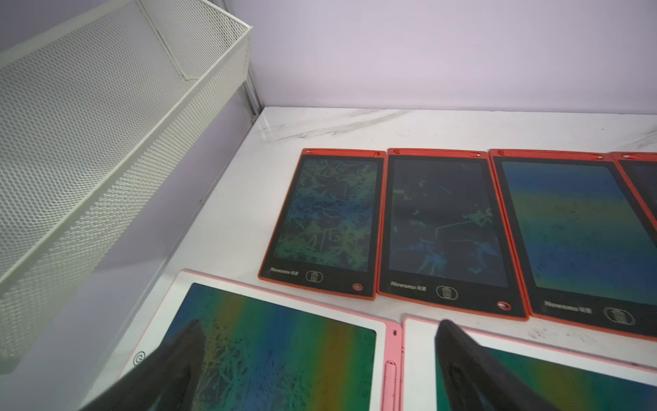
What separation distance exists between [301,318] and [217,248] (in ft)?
0.519

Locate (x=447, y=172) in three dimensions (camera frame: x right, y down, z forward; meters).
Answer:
(0.181, -0.041, 0.339)

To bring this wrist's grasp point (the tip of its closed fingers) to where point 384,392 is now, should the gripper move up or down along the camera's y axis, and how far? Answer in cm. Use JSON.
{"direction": "down", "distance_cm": 11.1}

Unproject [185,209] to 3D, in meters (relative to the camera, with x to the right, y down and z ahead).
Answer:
(-0.217, 0.011, 0.358)

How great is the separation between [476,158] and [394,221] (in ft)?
0.550

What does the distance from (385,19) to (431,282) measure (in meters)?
0.369

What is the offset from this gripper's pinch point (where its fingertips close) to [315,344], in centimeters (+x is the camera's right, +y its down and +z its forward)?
(-1.0, 8.7, 14.3)

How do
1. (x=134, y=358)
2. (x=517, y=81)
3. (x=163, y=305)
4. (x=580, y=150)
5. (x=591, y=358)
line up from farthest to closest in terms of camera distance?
(x=517, y=81)
(x=580, y=150)
(x=163, y=305)
(x=134, y=358)
(x=591, y=358)

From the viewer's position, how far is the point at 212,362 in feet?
0.798

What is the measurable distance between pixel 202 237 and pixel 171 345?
298 mm

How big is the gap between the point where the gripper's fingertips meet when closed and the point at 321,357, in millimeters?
166

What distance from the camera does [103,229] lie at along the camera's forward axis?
0.548 feet

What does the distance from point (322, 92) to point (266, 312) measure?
40.0cm

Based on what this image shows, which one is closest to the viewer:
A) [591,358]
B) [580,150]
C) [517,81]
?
[591,358]

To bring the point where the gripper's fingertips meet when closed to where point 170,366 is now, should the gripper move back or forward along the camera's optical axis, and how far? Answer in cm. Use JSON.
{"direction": "back", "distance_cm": 2.1}

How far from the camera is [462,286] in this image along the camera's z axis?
24.7 centimetres

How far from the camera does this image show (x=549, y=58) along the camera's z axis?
0.346 metres

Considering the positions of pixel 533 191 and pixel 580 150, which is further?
pixel 580 150

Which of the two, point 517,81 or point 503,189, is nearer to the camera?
point 503,189

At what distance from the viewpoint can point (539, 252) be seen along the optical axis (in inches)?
10.03

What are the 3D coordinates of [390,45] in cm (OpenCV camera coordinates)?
(11.0, -24.7, 38.7)

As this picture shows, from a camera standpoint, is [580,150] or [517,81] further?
[517,81]

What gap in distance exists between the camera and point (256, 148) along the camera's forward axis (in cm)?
44.9

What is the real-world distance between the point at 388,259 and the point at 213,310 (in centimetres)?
21.8

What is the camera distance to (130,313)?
11.49 inches

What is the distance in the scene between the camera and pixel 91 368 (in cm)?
25.8

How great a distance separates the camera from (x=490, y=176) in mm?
324
